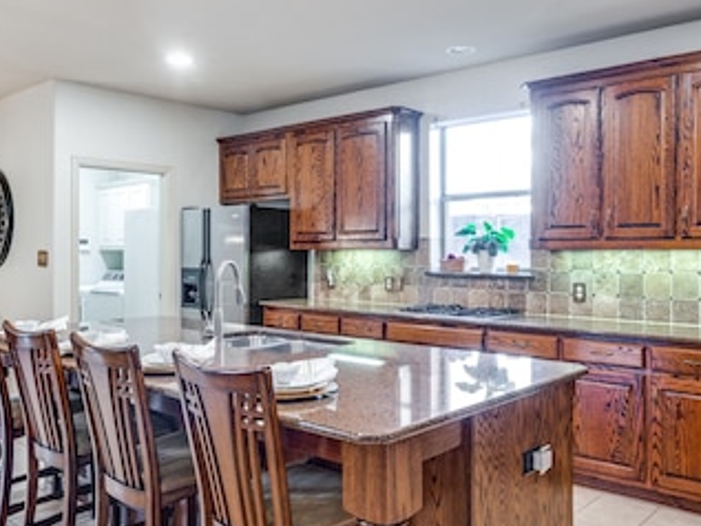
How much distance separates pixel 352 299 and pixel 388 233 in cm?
92

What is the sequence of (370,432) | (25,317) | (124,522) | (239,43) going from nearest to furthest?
(370,432) < (124,522) < (239,43) < (25,317)

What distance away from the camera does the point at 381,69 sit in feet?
17.0

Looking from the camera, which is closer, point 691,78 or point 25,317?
point 691,78

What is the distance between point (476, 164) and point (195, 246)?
2.47 metres

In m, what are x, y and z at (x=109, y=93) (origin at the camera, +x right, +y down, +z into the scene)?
(-1.94, -1.36, 5.72)

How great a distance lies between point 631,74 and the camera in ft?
13.0

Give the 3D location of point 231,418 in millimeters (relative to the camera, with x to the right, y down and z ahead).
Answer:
(-315, 412, 1866)

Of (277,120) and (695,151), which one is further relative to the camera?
(277,120)

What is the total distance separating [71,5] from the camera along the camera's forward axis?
3819mm

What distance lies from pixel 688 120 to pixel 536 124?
90 cm

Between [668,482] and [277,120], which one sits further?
[277,120]

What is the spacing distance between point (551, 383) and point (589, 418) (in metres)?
1.65

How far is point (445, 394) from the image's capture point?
2170mm

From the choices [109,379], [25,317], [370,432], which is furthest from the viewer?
[25,317]

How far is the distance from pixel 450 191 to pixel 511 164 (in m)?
0.54

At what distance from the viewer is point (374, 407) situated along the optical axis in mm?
2035

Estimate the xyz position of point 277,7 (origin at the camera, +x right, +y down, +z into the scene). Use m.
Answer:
(-0.40, -1.39, 3.86)

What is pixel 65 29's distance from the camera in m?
4.23

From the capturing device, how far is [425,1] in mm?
3758

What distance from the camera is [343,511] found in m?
2.02

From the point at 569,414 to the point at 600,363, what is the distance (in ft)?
4.28

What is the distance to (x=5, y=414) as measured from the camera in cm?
311
